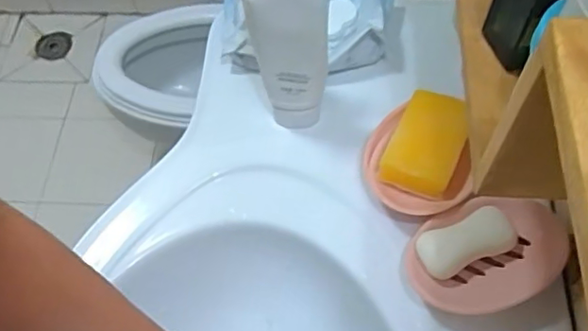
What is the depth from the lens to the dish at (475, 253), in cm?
53.0
